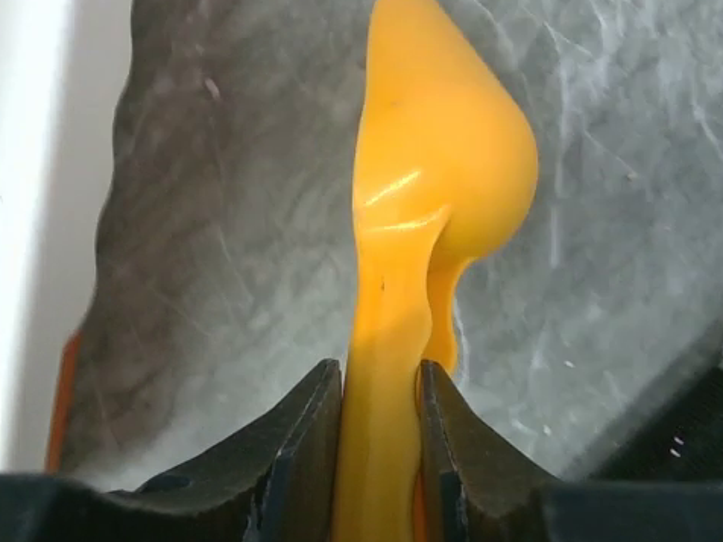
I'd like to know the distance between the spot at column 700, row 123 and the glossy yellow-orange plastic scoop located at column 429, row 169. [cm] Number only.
15.4
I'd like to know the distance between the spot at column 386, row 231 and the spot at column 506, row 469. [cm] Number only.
8.7
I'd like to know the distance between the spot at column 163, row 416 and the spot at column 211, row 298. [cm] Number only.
5.6
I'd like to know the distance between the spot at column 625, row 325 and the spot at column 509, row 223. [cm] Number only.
11.4
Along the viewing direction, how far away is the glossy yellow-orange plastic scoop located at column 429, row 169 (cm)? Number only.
15.9
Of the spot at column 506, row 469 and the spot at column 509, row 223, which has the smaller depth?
spot at column 506, row 469
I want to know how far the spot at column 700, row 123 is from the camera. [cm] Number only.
24.2
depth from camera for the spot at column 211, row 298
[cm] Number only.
25.4
